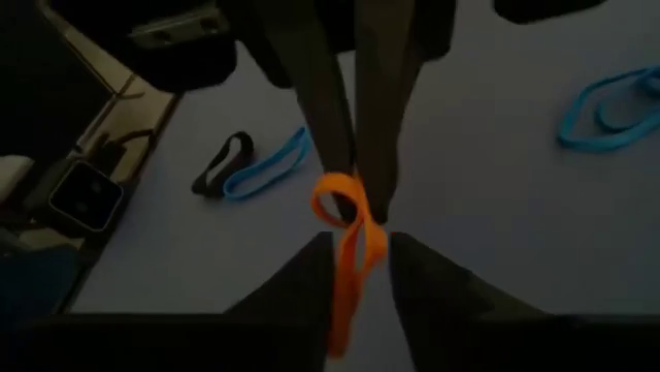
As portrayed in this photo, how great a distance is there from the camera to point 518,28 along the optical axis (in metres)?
0.27

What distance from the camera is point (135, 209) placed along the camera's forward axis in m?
0.27

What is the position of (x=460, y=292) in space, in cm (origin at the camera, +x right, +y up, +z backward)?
(2.5, -2.1, -6.5)

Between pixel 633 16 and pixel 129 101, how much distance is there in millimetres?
2674

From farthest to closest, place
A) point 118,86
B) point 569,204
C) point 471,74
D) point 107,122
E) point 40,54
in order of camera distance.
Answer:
1. point 118,86
2. point 107,122
3. point 40,54
4. point 471,74
5. point 569,204

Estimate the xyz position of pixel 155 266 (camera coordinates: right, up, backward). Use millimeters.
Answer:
(-121, -54, -227)

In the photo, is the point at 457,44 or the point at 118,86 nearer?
the point at 457,44

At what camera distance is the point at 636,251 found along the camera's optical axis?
0.15m

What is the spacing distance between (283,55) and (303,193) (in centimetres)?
14.2

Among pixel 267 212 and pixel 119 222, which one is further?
pixel 119 222

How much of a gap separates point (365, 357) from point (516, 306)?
0.373ft

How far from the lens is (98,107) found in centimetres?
228.0

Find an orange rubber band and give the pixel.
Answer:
[351, 233]

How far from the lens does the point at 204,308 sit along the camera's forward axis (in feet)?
0.65

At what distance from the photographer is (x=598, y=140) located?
183mm

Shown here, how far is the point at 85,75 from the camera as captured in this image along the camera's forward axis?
2.20 metres

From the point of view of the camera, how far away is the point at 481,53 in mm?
264

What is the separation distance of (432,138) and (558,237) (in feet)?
0.31
